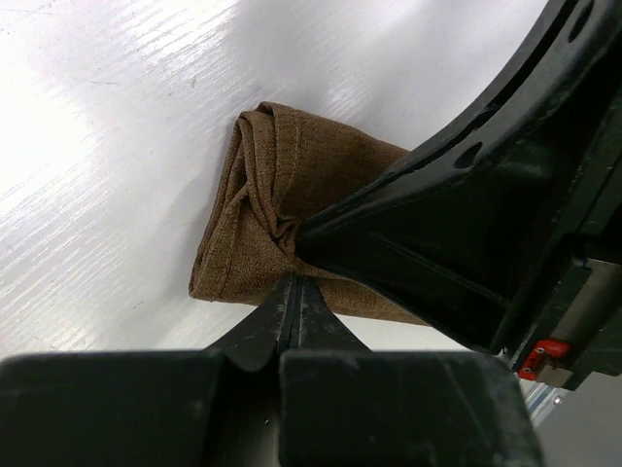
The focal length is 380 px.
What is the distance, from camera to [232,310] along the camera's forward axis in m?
0.183

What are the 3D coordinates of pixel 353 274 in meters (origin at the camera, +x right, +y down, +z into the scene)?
(0.015, 0.014, 0.145)

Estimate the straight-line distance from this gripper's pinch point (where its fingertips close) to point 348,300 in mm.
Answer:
45

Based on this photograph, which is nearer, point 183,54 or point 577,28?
point 577,28

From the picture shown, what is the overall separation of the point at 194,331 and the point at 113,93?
0.105 metres

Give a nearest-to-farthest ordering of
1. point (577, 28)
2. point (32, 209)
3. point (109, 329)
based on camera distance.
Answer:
point (577, 28) < point (32, 209) < point (109, 329)

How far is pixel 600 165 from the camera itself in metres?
0.080

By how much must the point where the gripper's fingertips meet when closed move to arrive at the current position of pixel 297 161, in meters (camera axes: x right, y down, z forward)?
(-0.001, -0.048, 0.008)

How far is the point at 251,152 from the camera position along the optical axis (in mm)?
150

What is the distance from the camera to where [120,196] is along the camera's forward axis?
147mm

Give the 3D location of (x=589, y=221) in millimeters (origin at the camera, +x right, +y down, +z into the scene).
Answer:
(64, -4, 87)

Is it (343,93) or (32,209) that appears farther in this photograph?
(343,93)

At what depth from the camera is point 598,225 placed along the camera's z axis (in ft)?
0.286

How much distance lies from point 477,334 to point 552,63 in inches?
3.23

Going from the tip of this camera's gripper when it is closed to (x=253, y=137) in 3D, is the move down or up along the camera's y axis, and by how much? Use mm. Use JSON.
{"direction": "up", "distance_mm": 56}

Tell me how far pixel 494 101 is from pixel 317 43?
90 millimetres

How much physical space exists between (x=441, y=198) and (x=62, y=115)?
5.17 inches

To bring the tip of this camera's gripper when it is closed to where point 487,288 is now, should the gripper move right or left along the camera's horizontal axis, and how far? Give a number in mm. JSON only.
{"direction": "right", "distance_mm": 60}

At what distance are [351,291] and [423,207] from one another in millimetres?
79

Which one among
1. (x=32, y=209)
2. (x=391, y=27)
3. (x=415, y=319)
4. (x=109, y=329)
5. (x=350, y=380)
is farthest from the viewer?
(x=415, y=319)

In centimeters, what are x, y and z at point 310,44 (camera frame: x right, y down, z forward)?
(-0.1, -8.5, 16.5)

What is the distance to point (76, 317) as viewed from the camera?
15.2 cm

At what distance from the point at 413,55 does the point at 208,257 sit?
0.141m

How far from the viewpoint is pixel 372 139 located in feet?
0.577

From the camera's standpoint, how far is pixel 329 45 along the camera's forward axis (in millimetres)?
169

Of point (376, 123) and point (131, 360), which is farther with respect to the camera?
point (376, 123)

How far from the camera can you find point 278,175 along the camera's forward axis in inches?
6.06
